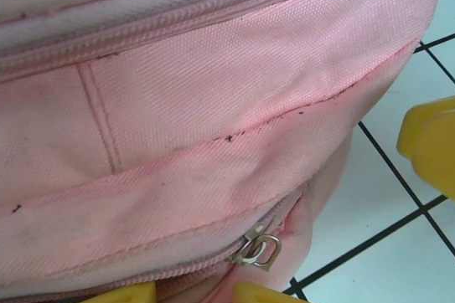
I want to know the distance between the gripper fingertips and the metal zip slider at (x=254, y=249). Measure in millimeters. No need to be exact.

22

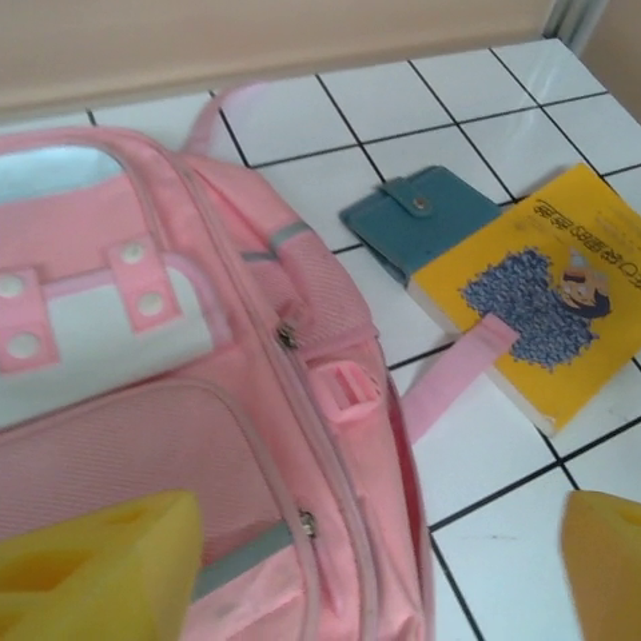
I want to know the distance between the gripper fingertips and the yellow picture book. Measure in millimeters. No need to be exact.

349

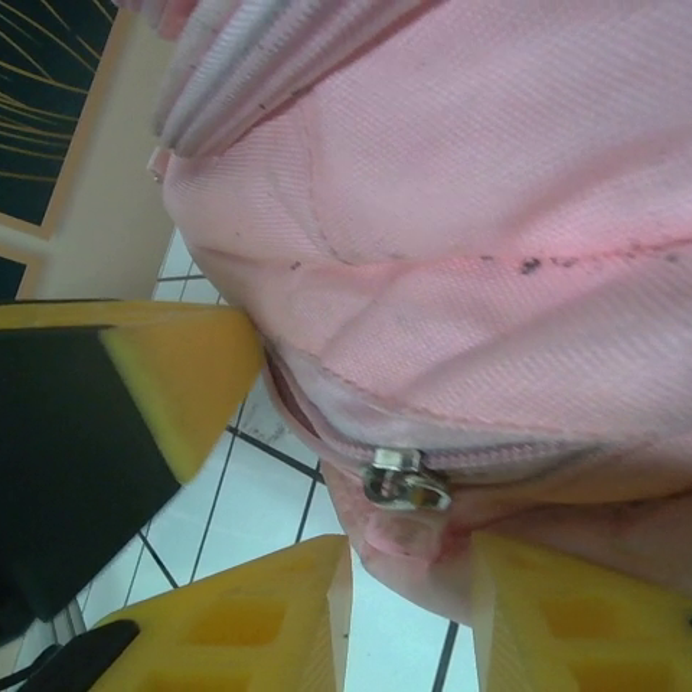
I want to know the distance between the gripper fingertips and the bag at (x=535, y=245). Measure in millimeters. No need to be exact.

55

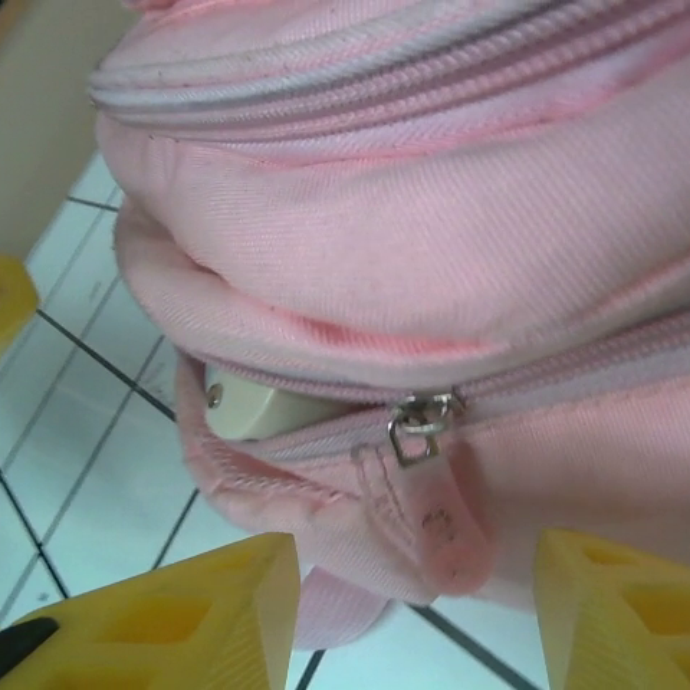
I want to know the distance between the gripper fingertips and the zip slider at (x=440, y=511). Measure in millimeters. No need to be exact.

11

